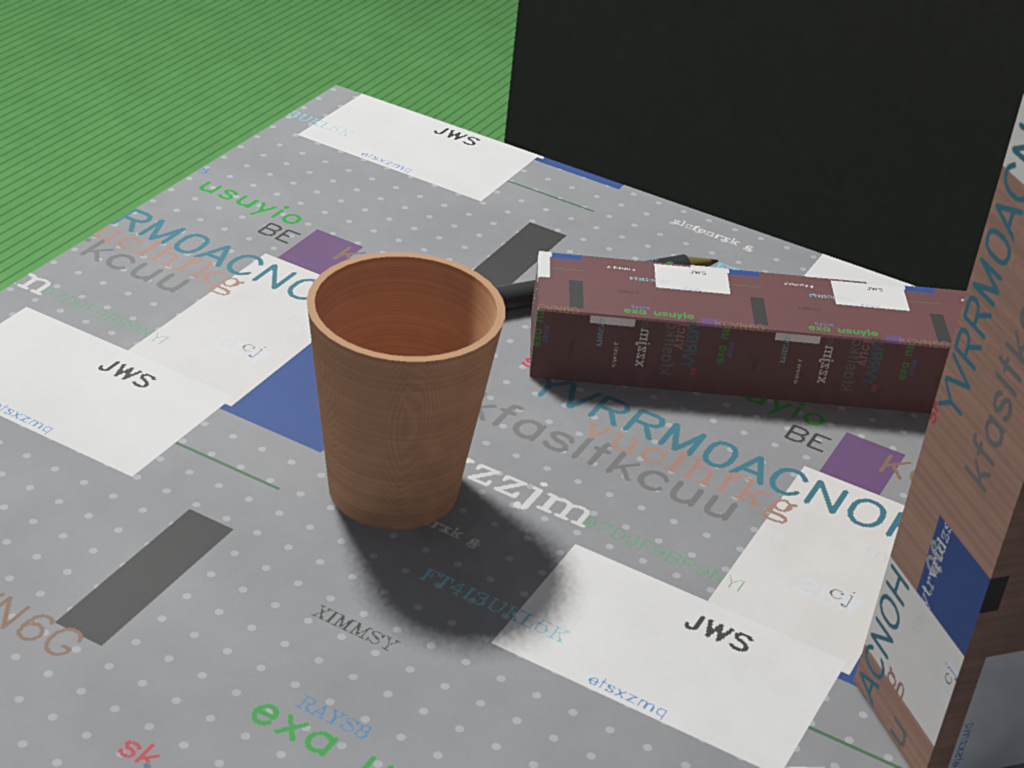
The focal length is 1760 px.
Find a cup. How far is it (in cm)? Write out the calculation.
Location: (400, 402)
Opposite edges: (399, 252), (431, 522)
Size in pixels = √((431 − 399)² + (522 − 252)²) = 272 px
Real size ≈ 10.7 cm
Distance = focal length × real size / size in pixels = 1760 × 10.7 / 272 = 69.2 cm
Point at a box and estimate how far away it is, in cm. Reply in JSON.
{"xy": [740, 332], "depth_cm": 76.9}
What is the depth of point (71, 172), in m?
2.763
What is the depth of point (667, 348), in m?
0.775
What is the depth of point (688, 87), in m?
1.175
